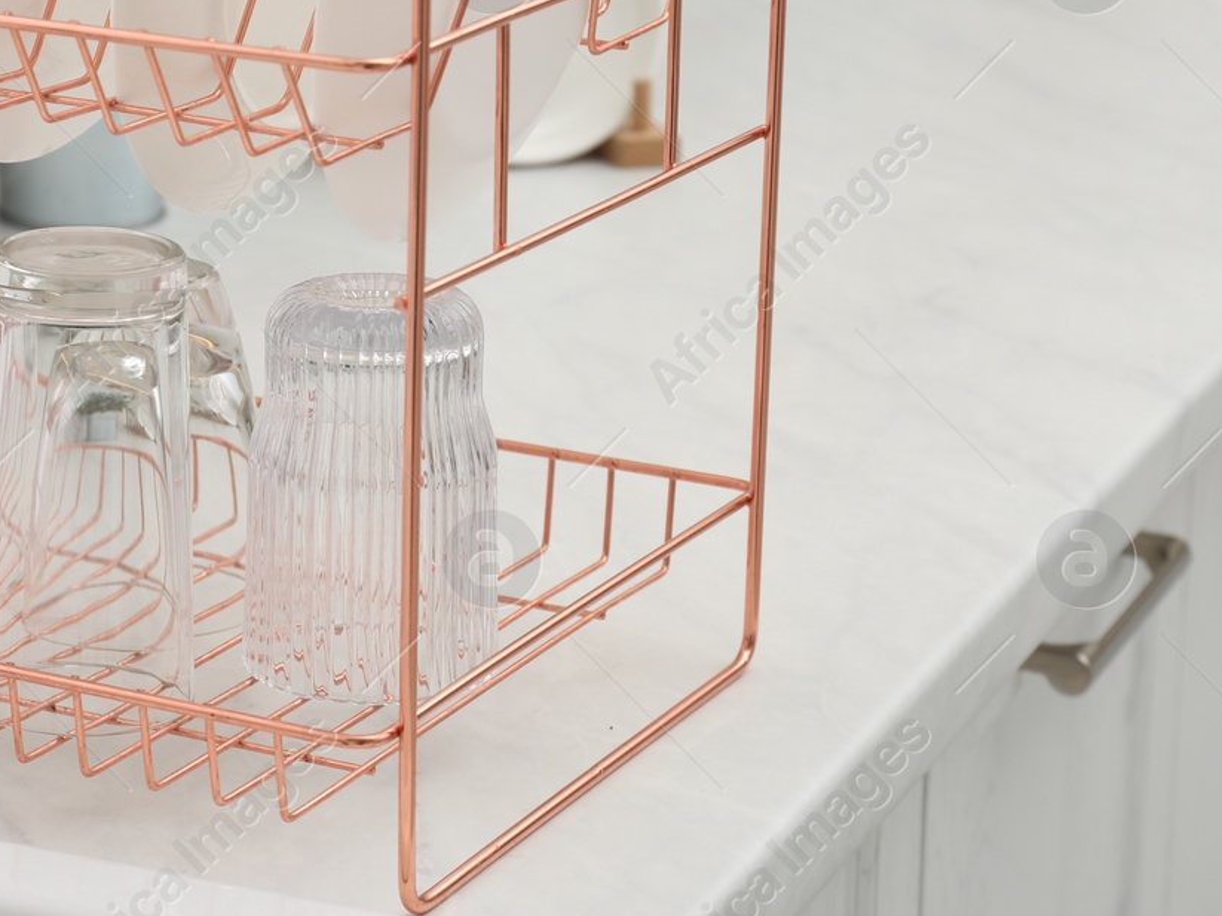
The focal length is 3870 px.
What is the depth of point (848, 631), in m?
1.266
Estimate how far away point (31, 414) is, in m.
1.157
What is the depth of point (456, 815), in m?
1.151
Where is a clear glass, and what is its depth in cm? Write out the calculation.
Pixel: (88, 460)
Endpoints: (64, 726), (83, 227)
Apparent size = sqrt((83 - 64)^2 + (726 - 227)^2) = 499 px
True size ≈ 14.9 cm
Depth = focal length * true size / apparent size = 3870 * 14.9 / 499 = 115.6 cm
